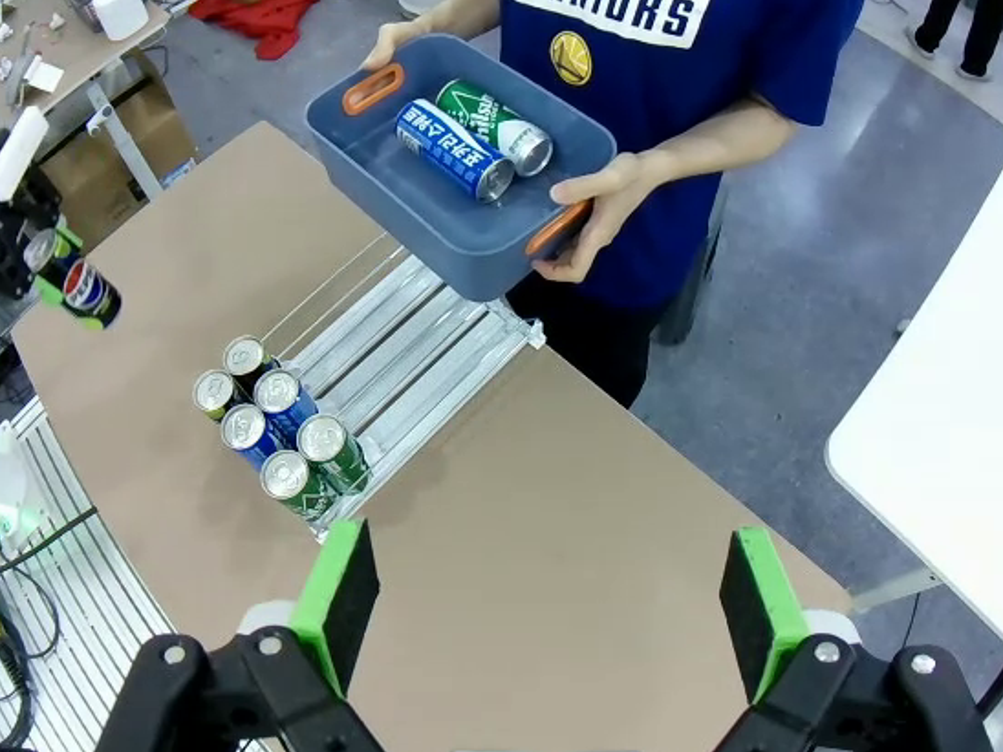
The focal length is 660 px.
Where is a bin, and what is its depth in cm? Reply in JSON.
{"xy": [458, 251], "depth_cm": 52.9}
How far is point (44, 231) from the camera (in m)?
0.484
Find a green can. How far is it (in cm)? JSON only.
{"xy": [495, 119], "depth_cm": 64.0}
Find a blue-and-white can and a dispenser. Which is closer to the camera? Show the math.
Blue-and-white can: at (451, 149), depth ≈ 62.0 cm
Dispenser: at (414, 332), depth ≈ 85.7 cm
Depths: 62.0 < 85.7
Answer: blue-and-white can
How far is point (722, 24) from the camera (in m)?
0.562
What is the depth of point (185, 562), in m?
0.715
